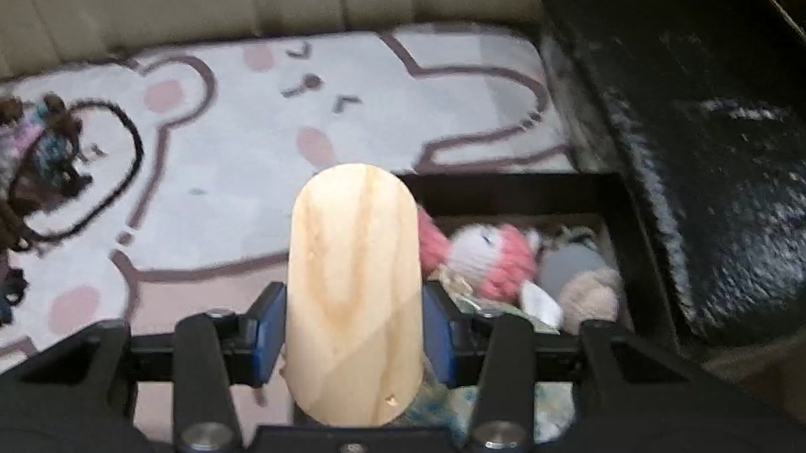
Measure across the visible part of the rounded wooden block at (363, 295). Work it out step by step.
Physical size ≈ 3.2 cm
Opposite edges: (288, 295), (420, 295)
Size in pixels = 420 − 288 = 132 px
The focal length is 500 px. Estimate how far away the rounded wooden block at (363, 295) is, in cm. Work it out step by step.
Distance from the camera = focal length × physical size / size in pixels = 500 × 3.2 / 132 = 12.1 cm
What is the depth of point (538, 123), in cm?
40.6
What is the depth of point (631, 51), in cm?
33.8
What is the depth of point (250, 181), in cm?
38.4
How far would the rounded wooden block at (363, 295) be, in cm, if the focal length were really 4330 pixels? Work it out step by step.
Distance from the camera = focal length × physical size / size in pixels = 4330 × 3.2 / 132 = 105.0 cm
